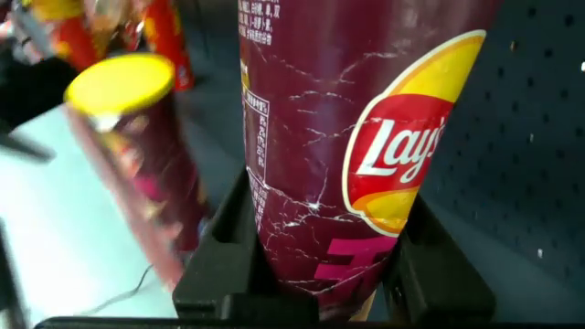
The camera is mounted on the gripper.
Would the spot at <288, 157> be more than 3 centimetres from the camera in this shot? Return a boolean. true
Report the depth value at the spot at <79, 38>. 43.8 centimetres
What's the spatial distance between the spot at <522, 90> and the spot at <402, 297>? 28.0 centimetres
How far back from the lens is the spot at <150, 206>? 24.7 centimetres
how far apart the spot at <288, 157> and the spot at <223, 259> 3.3 centimetres
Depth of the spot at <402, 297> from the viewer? 7.9 centimetres
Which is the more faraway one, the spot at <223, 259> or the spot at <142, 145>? the spot at <142, 145>
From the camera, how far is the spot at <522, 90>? 26.7 centimetres
